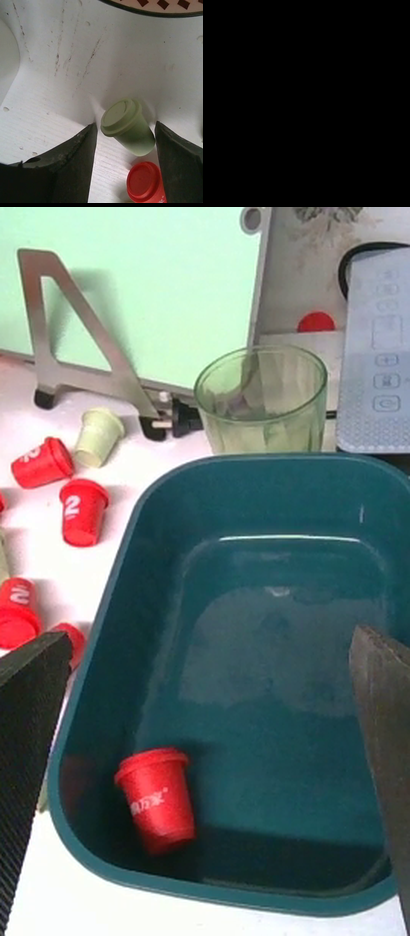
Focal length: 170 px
> Tell me the distance from the viewpoint to the surface at (23, 71). (in cm)
About 13.8 cm
> What is the depth value of the pale green capsule near (127, 131)? (in cm)
About 11.6 cm
> Find the distance between the red capsule near (145, 183) and the camera. (in cm)
About 13.5 cm
> The surface at (101, 136) is less than 30 cm from camera, true?
Yes
> how far between the pale green capsule near (127, 131) and the red capsule near (145, 183)
(in cm)
About 5.5 cm
> Camera distance of the surface at (105, 123)? (in cm)
About 12.5 cm
